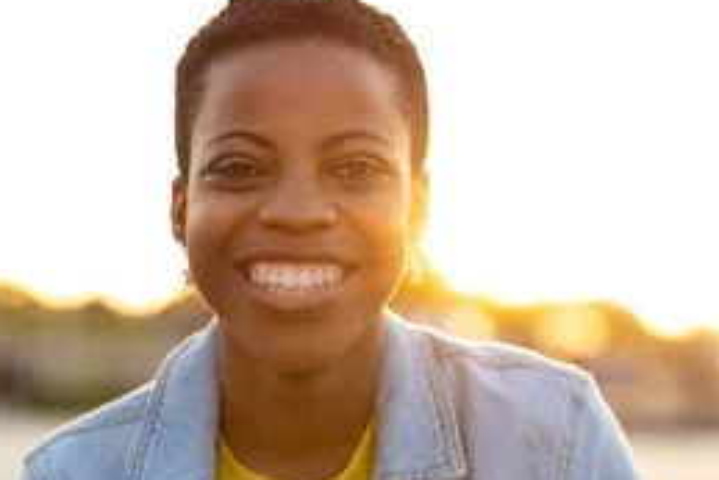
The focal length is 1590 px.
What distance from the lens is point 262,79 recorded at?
6.46ft

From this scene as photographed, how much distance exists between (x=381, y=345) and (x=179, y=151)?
383 millimetres

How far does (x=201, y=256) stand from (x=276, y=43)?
0.93 feet

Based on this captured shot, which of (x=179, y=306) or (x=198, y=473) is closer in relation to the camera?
(x=198, y=473)

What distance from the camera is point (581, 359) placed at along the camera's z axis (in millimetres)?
30921

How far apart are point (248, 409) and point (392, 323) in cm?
23

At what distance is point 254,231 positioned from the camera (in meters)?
1.96

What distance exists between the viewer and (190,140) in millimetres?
2114

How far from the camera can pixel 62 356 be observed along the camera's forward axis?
140 ft

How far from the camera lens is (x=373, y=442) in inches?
83.6

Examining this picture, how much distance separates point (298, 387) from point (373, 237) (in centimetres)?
24

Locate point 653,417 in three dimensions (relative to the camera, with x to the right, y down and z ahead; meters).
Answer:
(5.66, 3.41, 30.21)

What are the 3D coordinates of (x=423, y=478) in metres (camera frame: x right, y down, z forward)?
(0.08, 0.31, 2.02)

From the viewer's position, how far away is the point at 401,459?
2035 millimetres

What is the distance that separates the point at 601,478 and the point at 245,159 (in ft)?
2.00

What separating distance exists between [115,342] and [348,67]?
42.9 m

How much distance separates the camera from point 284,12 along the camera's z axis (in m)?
2.02

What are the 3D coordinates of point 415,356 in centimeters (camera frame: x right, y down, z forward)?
(8, 16, 214)

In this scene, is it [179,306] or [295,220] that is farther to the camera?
[179,306]

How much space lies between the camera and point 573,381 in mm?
2085

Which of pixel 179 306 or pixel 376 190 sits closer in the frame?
pixel 376 190
